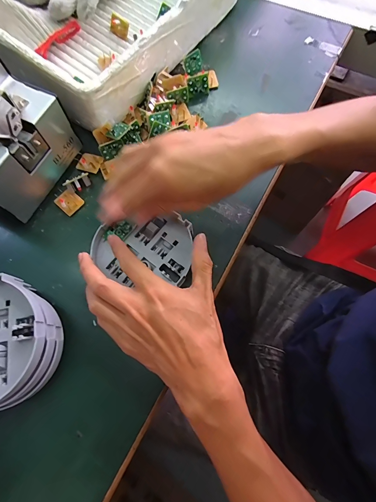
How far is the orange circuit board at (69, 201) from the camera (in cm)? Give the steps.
Endpoints: (61, 193), (77, 210)
Actual size ~ 2.8 cm
Apparent size = sqrt((77 - 61)**2 + (210 - 193)**2) = 23 px
Focal length ~ 270 px
Distance = focal length * actual size / apparent size = 270 * 2.8 / 23 = 32.9 cm
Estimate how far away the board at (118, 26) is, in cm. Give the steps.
Endpoints: (112, 13), (125, 40)
Actual size ~ 4.2 cm
Apparent size = sqrt((125 - 112)**2 + (40 - 13)**2) = 30 px
Distance = focal length * actual size / apparent size = 270 * 4.2 / 30 = 37.8 cm
